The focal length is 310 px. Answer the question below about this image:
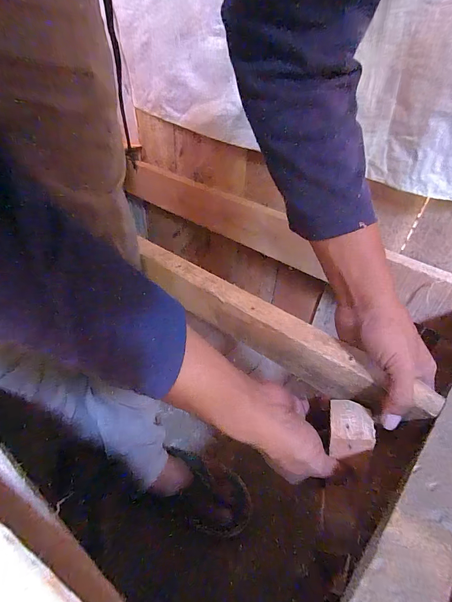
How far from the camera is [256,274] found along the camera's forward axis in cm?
74.4

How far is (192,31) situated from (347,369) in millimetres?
630

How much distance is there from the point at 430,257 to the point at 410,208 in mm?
80

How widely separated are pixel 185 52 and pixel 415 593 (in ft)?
2.545

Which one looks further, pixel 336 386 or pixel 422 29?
pixel 422 29

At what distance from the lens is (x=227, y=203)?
684mm

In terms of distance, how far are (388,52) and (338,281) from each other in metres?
0.333

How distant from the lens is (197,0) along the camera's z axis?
53.5cm

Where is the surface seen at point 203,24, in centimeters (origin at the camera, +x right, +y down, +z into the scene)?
(-3.5, -46.3, 54.7)

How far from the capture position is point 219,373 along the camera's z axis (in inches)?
9.61

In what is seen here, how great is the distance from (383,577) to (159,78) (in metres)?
0.829

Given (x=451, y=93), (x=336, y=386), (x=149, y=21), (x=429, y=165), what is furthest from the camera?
(x=149, y=21)

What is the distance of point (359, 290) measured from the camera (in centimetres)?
26.9

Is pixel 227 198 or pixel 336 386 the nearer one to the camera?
pixel 336 386

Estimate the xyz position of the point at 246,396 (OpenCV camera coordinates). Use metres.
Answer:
(0.018, 0.078, 0.249)

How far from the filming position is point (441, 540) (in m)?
0.170

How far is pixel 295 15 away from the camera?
232mm

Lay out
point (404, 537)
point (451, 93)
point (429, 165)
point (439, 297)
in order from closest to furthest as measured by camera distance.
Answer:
point (404, 537) < point (451, 93) < point (429, 165) < point (439, 297)

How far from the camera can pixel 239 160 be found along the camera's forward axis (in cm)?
64.6

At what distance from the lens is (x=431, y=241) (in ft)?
1.468

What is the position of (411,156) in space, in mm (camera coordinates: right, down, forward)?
(241, -186, 396)

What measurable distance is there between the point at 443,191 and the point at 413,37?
181 millimetres

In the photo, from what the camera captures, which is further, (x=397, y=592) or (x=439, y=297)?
(x=439, y=297)
